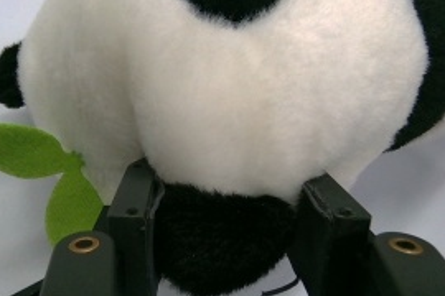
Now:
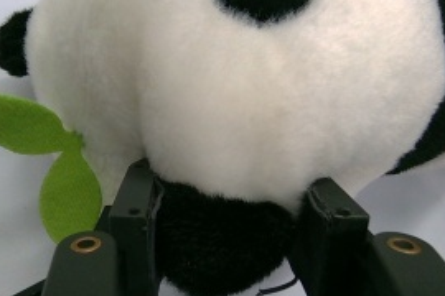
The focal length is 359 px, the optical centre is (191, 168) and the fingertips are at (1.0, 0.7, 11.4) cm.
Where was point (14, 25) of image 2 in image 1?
[5, 60]
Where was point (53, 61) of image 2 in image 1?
[46, 88]
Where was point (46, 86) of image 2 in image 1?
[43, 112]
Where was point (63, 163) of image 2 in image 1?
[65, 183]
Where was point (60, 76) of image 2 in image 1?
[54, 101]
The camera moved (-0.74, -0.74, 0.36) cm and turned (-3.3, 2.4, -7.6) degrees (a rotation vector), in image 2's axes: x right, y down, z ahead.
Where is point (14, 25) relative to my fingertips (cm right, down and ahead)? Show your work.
Same point in image 1: (5, 60)
Lens distortion: small
Without the rotation = (5, 60) rotated by (3.3, -2.4, 7.6) degrees = (-1, 8)
Parallax in y = 8 - 25 = -17 px
Pixels from centre = 8 - 168 = -160 px
Depth = (focal length × move down - pixels from centre × move ahead) / parallax = (359 × (-0.74) - (-160) × 0.36) / (-17) = (-265.66 - (-57.6)) / (-17) = -208.06 / (-17) = 12.2 cm
Right of the camera = (x - centre x) × depth / focal length = (14 - 191) × 12.2 / 359 = -6.0 cm
Down from the camera = (y - centre y) × depth / focal length = (25 - 168) × 12.2 / 359 = -4.9 cm
From the fingertips = (right, down, depth) - fingertips = (-6.0, -4.9, 12.2) - (1.0, 0.7, 11.4) = (-7.0, -5.6, 0.8) cm
Between the fingers? no
